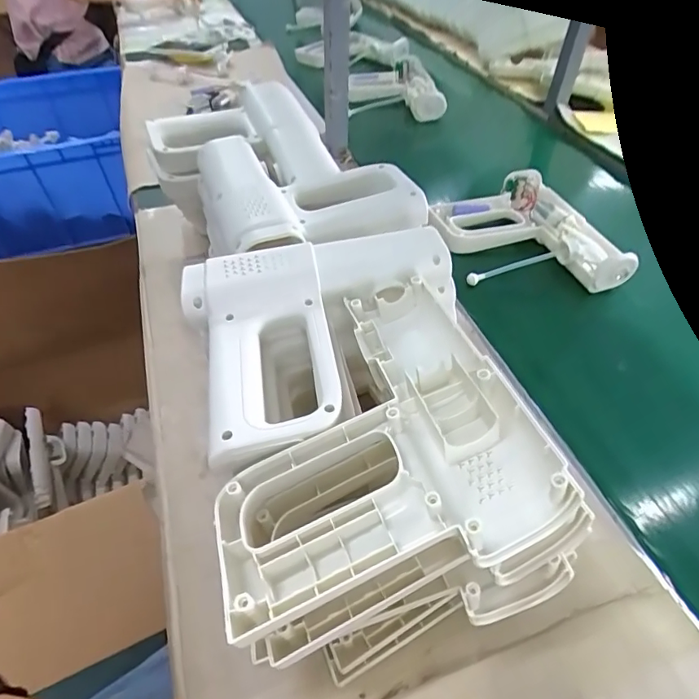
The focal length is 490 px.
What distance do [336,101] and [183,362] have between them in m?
0.505

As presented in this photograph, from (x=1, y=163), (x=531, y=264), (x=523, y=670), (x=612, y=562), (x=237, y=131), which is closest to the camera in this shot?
(x=523, y=670)

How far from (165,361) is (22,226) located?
789 mm

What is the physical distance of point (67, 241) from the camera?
3.659 feet

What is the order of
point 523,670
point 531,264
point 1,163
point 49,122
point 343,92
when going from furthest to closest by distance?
point 49,122, point 1,163, point 343,92, point 531,264, point 523,670

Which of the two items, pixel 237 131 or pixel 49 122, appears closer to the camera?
pixel 237 131

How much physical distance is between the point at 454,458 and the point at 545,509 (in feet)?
0.184

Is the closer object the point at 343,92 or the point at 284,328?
the point at 284,328

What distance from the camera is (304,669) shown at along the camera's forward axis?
1.063ft

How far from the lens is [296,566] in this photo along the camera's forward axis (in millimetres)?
262

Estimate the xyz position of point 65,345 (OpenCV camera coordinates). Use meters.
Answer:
(-0.622, -0.010, 1.083)

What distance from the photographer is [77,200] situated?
3.423 ft

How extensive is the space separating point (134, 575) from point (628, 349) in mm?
788

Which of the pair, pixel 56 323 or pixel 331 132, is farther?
pixel 56 323

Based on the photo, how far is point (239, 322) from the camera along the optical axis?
356 millimetres

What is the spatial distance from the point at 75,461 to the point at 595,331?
1.130m

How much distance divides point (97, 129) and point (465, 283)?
3.693 feet

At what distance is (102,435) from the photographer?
3.814 ft

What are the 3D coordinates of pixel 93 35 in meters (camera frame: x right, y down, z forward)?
(-0.804, -0.985, 1.552)

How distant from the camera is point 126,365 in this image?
1184 millimetres

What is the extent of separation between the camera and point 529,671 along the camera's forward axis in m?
0.323

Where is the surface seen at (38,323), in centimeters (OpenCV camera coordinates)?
(-64.1, -5.3, 101.9)

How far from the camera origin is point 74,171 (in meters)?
1.003
